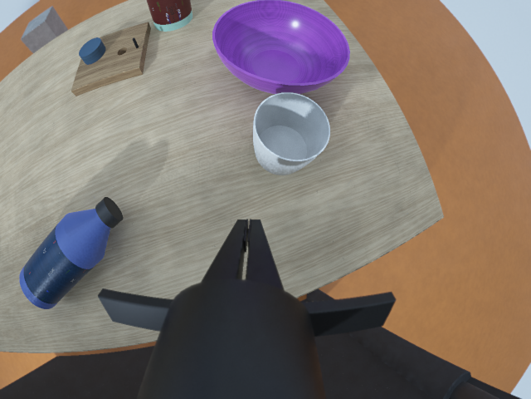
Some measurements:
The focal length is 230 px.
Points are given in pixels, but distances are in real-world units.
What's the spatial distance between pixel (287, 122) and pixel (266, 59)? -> 0.111 meters
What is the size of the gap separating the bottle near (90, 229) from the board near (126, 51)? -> 0.180 meters
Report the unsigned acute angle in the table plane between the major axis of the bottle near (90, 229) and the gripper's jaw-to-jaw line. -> 38 degrees
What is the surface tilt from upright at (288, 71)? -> 90 degrees
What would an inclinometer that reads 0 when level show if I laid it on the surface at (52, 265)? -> 19 degrees
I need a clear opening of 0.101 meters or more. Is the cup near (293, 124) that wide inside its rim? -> no
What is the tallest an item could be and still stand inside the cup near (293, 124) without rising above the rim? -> 0.059 meters
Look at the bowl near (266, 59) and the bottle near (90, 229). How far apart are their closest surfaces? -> 0.183 meters
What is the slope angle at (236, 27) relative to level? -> 64 degrees
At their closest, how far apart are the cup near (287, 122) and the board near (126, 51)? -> 0.192 meters
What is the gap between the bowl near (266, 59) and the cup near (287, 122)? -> 0.010 meters
